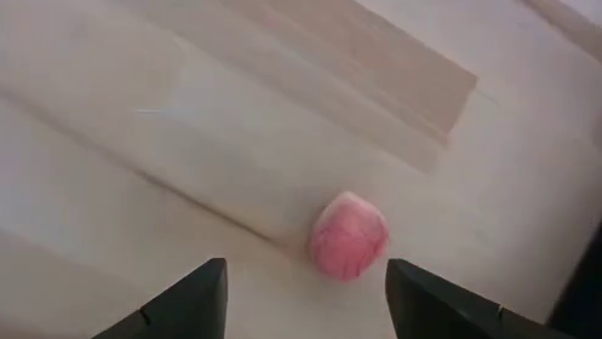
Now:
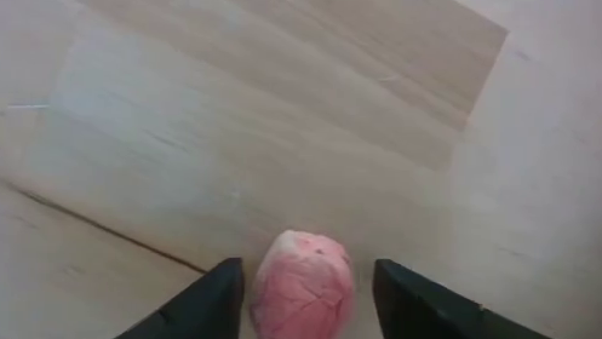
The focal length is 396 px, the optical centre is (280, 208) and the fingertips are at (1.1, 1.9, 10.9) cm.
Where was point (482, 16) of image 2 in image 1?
[461, 67]
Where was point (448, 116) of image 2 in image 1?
[436, 135]
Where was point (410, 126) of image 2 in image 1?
[410, 141]
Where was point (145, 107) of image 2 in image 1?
[231, 117]
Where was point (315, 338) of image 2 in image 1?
[356, 264]
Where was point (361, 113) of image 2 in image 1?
[378, 130]
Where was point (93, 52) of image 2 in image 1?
[196, 78]
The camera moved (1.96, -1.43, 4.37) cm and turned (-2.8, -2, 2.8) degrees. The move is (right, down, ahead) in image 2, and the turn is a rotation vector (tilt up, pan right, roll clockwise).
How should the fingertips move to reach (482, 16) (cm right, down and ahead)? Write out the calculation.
Same point in image 1: (461, 67)
Lens distortion: small
Corrected for the turn = (461, 67) rotated by (2.8, 2, -2.8) degrees = (474, 33)
Disparity in y = 33 - 16 = 17 px
Pixels from centre = 33 - 208 = -175 px
Depth = (focal length * move down - pixels from centre * move ahead) / disparity = (396 * (-1.43) - (-175) * 4.37) / 17 = (-566.28 - (-764.75)) / 17 = 198.47 / 17 = 11.7 cm
Right of the camera ~ 6.1 cm
Down from the camera ~ -5.8 cm
Offset = (right, down, depth) - fingertips = (6.1, -5.8, 11.7) - (1.1, 1.9, 10.9) = (5.0, -7.7, 0.8) cm
Would closing now pinch that exact spot? no
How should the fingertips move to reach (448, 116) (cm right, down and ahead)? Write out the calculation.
Same point in image 1: (436, 135)
Lens distortion: small, but there's too little parallax to triangulate reliably
Depth ~ 11.1 cm
Right of the camera = (x - centre x) * depth / focal length = (448 - 280) * 11.1 / 396 = 4.7 cm
Down from the camera = (y - centre y) * depth / focal length = (116 - 208) * 11.1 / 396 = -2.6 cm
Offset = (right, down, depth) - fingertips = (4.7, -2.6, 11.1) - (1.1, 1.9, 10.9) = (3.6, -4.5, 0.2) cm
Would closing now pinch that exact spot? no
